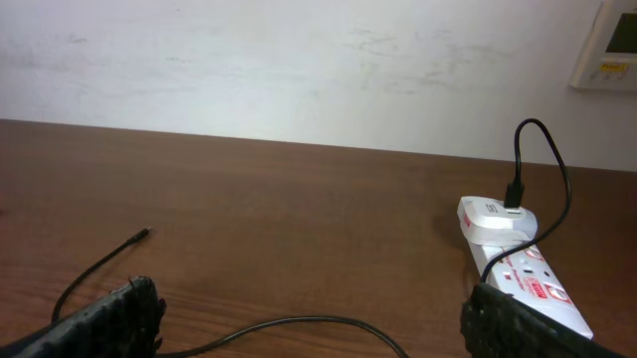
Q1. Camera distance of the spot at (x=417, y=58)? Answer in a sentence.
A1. From the look of it, the spot at (x=417, y=58) is 535 mm from the camera.

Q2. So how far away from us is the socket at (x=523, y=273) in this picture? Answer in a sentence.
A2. Looking through the camera, the socket at (x=523, y=273) is about 305 mm away.

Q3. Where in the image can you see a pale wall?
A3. (x=298, y=69)

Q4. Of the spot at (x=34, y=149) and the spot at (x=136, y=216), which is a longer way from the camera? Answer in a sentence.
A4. Measured from the camera, the farther of the spot at (x=34, y=149) and the spot at (x=136, y=216) is the spot at (x=34, y=149).

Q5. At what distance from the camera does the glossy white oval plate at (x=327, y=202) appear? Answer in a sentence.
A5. I can't tell, because I don't see any glossy white oval plate.

